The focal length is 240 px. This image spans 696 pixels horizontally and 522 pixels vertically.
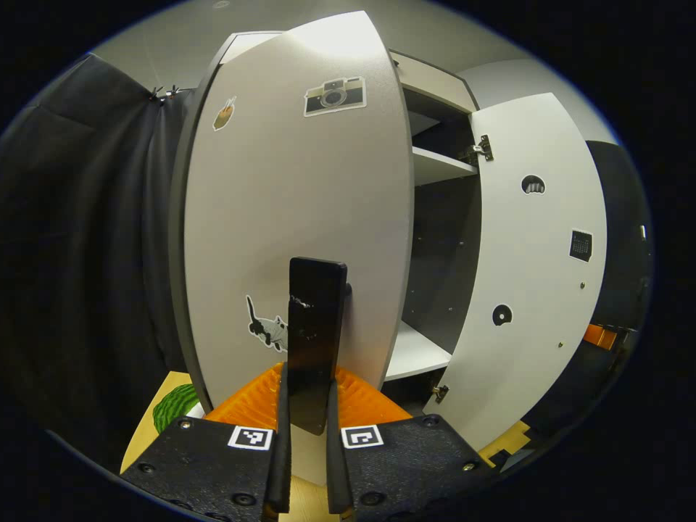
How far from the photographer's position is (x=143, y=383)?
527 millimetres

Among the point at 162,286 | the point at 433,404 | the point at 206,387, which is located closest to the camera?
the point at 206,387

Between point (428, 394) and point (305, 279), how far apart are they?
1.891 feet

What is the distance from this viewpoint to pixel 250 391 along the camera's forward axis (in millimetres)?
96

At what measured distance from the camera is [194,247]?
0.209 meters

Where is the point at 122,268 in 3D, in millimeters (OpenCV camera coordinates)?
(-763, 27, 515)

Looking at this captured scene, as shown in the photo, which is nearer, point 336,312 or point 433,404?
point 336,312

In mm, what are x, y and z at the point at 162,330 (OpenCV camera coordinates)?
(-741, 329, 683)

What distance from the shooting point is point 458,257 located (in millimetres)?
467

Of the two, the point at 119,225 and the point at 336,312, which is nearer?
the point at 336,312

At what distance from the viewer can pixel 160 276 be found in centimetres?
65.9

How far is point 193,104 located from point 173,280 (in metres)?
0.268

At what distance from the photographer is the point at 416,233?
0.618 meters

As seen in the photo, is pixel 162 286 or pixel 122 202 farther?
pixel 162 286

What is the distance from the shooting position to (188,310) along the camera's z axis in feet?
0.764

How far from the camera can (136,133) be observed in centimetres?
44.7

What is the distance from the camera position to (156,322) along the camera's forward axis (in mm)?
668

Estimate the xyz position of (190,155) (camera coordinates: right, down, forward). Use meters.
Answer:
(-0.180, -0.147, 0.201)

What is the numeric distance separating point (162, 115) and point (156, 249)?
65.9 centimetres

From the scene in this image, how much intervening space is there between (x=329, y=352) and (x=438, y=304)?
48.2cm

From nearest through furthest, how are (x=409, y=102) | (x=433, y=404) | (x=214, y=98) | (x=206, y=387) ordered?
(x=214, y=98), (x=206, y=387), (x=409, y=102), (x=433, y=404)

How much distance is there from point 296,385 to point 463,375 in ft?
1.427

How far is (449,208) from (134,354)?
116.1 centimetres
